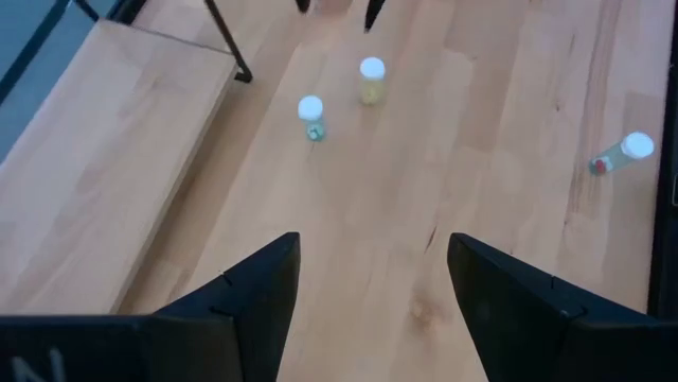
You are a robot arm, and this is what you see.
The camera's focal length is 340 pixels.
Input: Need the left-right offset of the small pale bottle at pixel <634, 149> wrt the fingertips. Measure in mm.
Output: Probably 283 mm right.
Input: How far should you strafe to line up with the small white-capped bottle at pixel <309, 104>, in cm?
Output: Approximately 4.5 cm left.
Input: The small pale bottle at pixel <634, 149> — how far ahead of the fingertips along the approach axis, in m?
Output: Estimated 0.241 m.
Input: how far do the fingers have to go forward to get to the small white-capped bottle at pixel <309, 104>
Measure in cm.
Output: About 28.1 cm.
